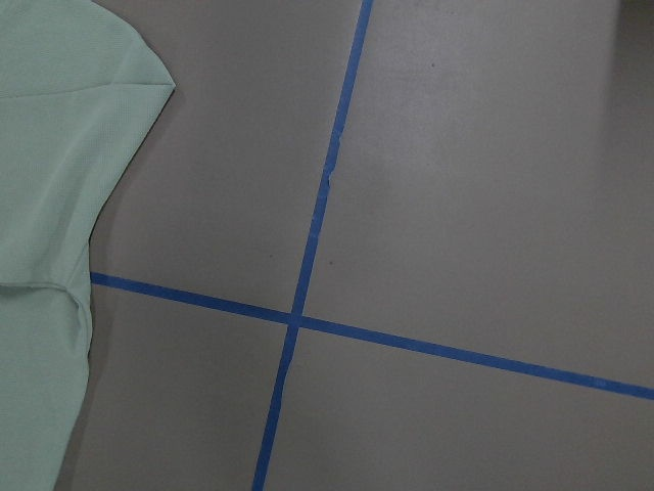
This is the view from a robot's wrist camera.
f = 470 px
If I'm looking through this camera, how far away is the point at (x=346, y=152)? About 44.1 centimetres.
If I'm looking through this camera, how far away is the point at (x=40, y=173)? About 42.6 centimetres.
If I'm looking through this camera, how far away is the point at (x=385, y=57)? About 45.4 centimetres.
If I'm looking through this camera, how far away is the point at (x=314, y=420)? About 41.1 centimetres.
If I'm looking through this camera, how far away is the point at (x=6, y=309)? About 40.8 centimetres.
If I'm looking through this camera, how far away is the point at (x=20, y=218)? About 41.7 centimetres.
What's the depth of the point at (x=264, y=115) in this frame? About 44.3 centimetres.
